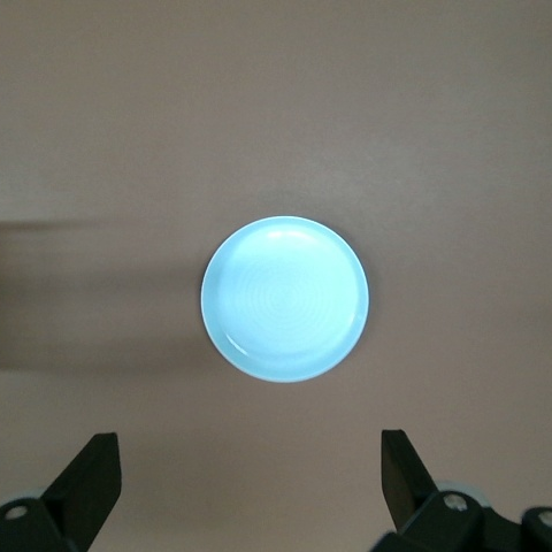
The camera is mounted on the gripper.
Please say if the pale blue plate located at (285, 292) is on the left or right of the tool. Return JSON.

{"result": "right"}

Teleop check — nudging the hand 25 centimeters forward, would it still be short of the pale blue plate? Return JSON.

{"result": true}

